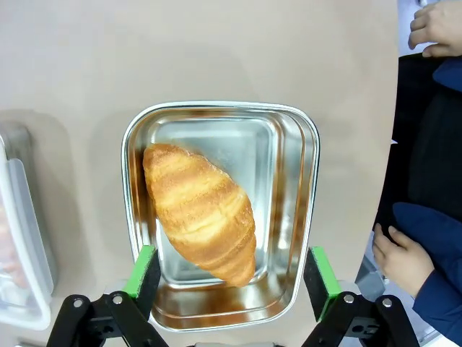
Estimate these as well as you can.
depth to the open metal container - 185 millimetres.
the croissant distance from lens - 175 millimetres.
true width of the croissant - 65 millimetres.
